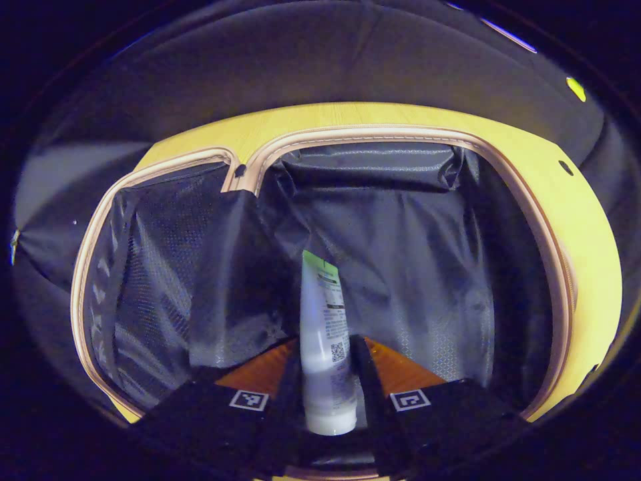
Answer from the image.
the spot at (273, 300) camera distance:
146 mm
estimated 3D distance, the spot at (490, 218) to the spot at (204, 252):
233 mm
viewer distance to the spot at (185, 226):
162 mm
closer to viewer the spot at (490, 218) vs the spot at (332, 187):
the spot at (490, 218)
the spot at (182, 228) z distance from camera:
162 mm
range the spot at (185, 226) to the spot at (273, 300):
107 mm
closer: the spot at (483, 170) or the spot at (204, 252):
the spot at (204, 252)
